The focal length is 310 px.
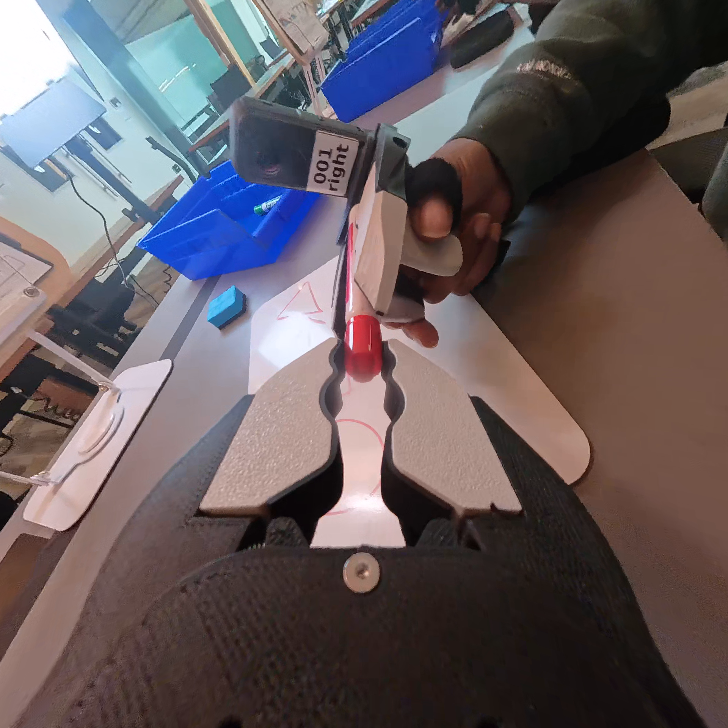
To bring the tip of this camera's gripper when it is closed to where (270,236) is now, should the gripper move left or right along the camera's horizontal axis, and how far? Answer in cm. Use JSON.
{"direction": "left", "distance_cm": 13.7}

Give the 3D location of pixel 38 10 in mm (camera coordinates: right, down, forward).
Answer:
(-499, -542, 468)

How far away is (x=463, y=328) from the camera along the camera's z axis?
230 mm

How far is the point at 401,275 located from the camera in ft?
0.65

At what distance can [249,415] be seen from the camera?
0.09 meters

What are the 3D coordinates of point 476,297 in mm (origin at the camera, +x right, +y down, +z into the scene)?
(89, -52, 241)

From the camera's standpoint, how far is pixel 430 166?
0.500 ft

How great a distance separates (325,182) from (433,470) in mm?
223

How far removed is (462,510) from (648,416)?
0.15 meters

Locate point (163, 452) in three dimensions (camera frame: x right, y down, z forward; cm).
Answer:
(-21.7, 9.5, 33.0)

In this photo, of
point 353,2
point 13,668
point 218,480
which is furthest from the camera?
point 353,2

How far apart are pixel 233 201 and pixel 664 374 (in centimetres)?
74.1

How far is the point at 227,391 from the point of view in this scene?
335 mm

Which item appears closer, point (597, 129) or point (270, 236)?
point (597, 129)

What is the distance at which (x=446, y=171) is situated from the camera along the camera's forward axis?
15.1 centimetres

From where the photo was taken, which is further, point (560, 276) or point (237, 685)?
point (560, 276)

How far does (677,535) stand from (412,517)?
130 millimetres

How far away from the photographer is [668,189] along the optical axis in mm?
213

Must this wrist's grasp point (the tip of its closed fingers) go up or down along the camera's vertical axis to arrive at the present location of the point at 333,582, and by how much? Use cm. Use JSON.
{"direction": "down", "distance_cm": 4.4}

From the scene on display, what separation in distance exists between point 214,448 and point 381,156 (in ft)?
0.48

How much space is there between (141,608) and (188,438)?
0.31 meters

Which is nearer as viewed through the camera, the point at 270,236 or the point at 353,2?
the point at 270,236

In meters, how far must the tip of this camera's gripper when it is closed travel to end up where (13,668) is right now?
0.41

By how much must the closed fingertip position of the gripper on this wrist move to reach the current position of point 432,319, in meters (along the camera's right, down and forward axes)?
(0.056, -0.027, 0.104)

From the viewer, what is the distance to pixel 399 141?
15.6 cm

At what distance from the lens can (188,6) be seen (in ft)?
12.68

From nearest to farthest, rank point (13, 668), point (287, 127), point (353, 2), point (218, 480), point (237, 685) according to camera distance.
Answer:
point (237, 685) → point (218, 480) → point (287, 127) → point (13, 668) → point (353, 2)
